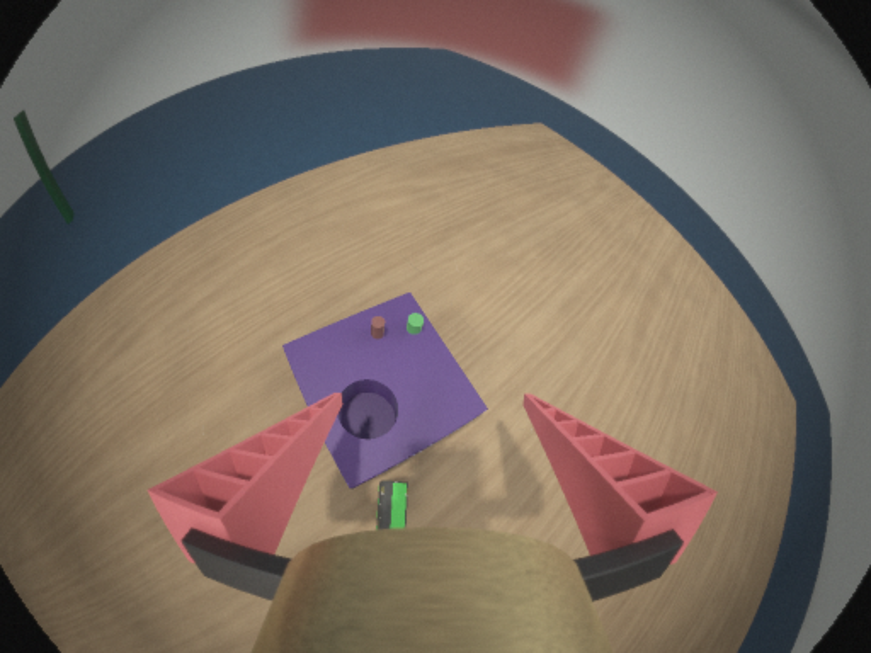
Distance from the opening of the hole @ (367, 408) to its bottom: 0.029 m
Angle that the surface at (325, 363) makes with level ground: 0°
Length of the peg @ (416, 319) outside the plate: 0.011 m
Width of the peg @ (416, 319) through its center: 0.011 m
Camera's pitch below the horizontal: 58°
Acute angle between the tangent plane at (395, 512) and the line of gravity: 89°
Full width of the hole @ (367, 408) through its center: 0.040 m
